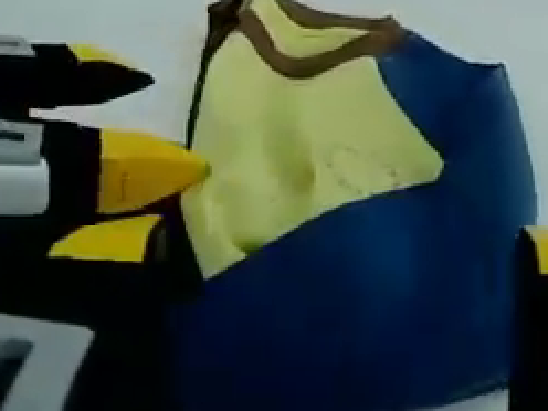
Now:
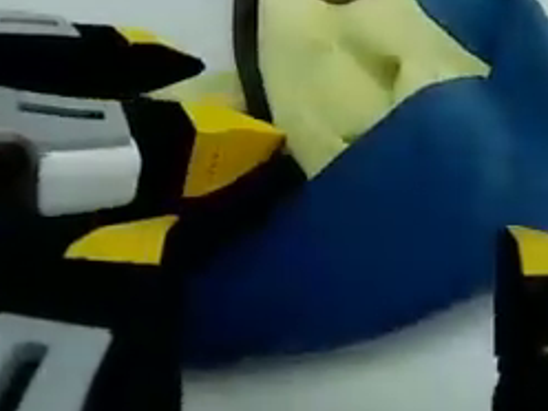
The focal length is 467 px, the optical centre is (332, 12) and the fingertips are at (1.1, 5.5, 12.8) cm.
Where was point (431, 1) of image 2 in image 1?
[398, 79]
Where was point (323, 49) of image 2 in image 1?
[265, 133]
